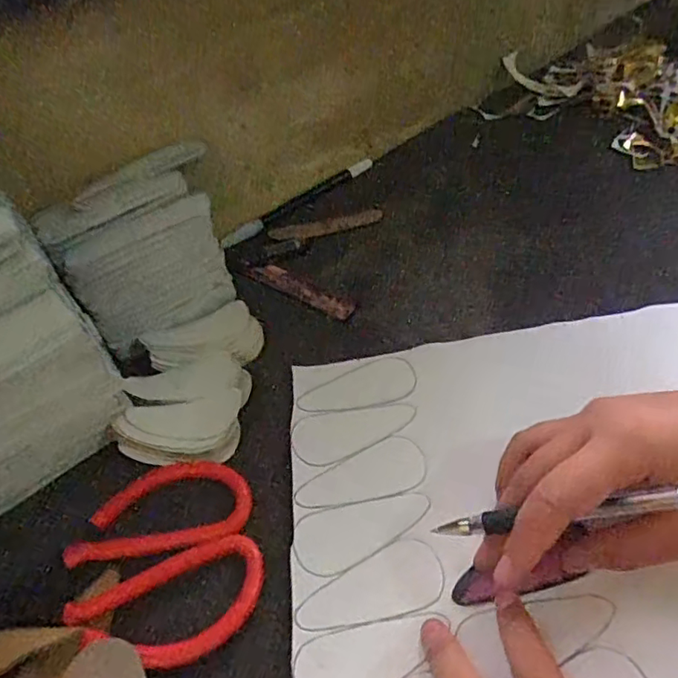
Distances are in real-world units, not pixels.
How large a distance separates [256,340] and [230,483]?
98mm

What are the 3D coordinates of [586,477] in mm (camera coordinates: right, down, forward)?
(99, 55, 225)

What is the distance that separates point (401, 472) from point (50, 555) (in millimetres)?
186

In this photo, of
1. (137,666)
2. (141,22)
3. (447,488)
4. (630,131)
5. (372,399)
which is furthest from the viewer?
(630,131)

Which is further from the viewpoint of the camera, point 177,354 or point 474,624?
point 177,354

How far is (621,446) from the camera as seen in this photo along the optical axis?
0.738ft

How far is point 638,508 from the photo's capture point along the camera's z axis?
0.741 feet

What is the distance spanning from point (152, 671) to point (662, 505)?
22.6 centimetres

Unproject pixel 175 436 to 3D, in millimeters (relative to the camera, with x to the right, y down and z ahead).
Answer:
(-94, 56, 323)

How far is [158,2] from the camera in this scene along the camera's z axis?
1.243ft

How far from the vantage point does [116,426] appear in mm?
318

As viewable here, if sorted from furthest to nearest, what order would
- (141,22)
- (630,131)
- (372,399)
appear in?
(630,131), (141,22), (372,399)

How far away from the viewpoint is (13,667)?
25.3 cm

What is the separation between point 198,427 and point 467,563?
6.46 inches

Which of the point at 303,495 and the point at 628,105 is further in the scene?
the point at 628,105

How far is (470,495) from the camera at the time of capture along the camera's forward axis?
28.9 cm

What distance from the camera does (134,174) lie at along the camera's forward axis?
1.138ft

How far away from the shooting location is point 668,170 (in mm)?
428

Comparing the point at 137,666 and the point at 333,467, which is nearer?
the point at 137,666

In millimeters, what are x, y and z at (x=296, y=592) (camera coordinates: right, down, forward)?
(-20, 119, 264)

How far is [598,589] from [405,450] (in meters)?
0.11

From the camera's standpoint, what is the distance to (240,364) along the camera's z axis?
0.35 meters

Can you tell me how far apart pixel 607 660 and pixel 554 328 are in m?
0.18
